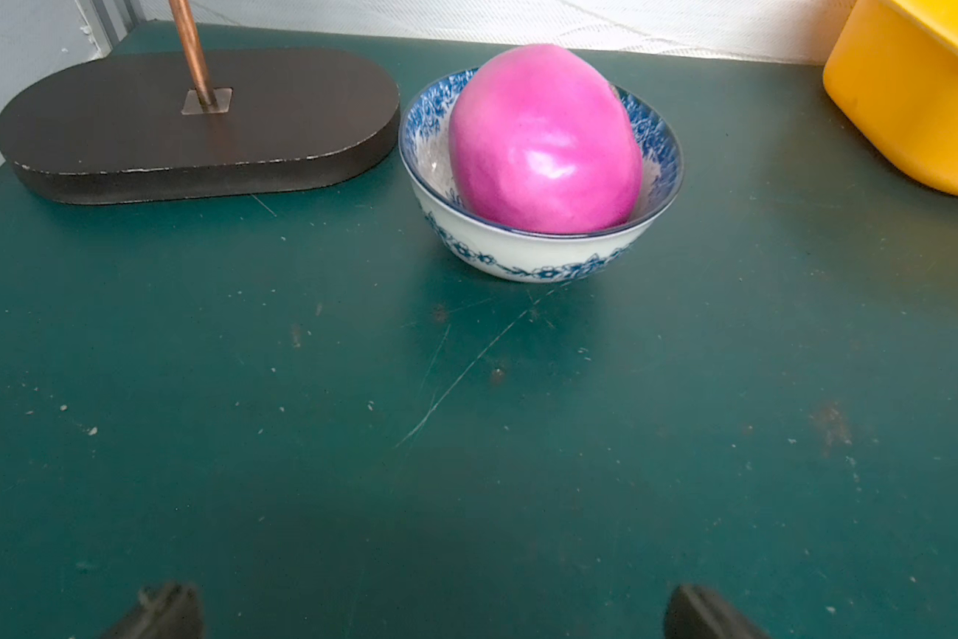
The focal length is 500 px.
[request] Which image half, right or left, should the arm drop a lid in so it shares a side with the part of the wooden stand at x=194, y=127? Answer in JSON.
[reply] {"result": "left"}
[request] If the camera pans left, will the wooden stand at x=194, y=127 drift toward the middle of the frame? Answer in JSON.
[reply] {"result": "yes"}
